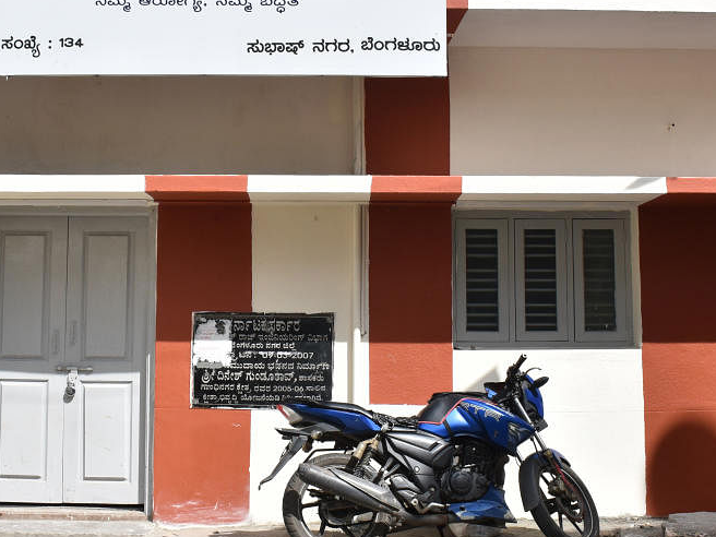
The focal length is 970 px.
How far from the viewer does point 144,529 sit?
23.8 feet

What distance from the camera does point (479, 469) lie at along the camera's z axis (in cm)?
658

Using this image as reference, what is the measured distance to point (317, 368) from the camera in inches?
295

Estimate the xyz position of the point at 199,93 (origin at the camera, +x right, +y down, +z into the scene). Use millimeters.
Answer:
(-1283, -1415, 7689)

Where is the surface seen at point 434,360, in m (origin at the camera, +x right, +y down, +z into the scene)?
(0.59, 0.70, 7.53)

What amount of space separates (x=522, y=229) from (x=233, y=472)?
2942mm

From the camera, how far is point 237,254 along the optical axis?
748 centimetres

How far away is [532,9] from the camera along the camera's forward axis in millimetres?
6885

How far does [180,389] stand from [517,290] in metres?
2.74

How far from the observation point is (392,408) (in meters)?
7.49

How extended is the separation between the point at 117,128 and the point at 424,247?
2633 mm

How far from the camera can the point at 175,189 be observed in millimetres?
6744

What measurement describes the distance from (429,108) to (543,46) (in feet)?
3.41

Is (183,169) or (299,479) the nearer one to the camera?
(299,479)

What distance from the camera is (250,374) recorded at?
746cm

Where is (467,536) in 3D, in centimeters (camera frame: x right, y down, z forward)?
(73, 179, 667)

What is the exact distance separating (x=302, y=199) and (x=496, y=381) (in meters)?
1.95

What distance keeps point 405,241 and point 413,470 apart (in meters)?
1.88

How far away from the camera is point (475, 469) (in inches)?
257

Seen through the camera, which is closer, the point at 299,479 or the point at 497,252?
the point at 299,479

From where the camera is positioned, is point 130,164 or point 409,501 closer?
point 409,501
